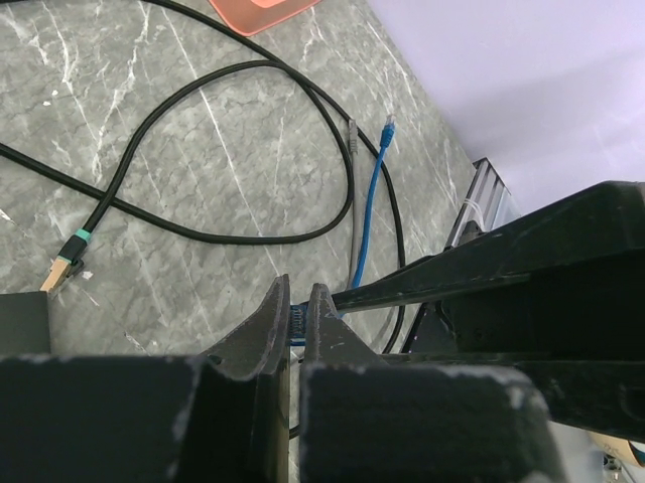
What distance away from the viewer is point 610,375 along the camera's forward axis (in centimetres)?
10.5

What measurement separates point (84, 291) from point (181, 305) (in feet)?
0.21

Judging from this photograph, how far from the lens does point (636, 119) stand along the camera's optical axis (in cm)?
59.6

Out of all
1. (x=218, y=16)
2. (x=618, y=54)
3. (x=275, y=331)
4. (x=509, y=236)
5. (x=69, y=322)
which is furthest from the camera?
(x=618, y=54)

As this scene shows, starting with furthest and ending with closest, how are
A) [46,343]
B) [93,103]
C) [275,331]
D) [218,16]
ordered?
[218,16] > [93,103] > [46,343] > [275,331]

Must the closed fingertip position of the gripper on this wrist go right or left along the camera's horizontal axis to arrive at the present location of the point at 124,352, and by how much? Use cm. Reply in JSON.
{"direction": "left", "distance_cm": 11.9}

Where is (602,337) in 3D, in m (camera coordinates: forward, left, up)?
(0.119, -0.086, -0.029)

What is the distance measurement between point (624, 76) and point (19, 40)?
725mm

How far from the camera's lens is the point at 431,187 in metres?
0.57

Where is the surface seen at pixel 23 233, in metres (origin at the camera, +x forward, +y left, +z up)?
(0.232, 0.177, 0.006)

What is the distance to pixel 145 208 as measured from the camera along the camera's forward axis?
11.26 inches

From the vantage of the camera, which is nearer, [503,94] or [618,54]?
[618,54]

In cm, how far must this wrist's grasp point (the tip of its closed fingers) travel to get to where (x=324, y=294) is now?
2.1

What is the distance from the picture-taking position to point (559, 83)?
2.004ft

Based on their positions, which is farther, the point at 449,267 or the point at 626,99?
the point at 626,99

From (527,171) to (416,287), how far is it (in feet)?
2.25

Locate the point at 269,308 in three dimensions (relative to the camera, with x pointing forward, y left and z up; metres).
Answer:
(0.112, 0.015, -0.018)

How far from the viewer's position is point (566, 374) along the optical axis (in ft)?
0.37

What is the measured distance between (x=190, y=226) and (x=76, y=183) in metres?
0.08

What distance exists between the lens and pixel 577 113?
2.050 ft

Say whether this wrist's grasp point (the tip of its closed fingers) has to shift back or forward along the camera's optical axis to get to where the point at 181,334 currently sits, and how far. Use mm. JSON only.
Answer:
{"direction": "forward", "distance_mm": 127}

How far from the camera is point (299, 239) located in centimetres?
36.8

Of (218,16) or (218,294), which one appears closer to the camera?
(218,294)

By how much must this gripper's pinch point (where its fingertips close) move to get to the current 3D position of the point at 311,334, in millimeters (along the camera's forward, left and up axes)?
(-56, -4, -4)

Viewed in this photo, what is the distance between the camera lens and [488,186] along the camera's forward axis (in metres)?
0.70

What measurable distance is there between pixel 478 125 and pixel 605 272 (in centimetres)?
65.7

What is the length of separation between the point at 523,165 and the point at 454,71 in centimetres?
21.2
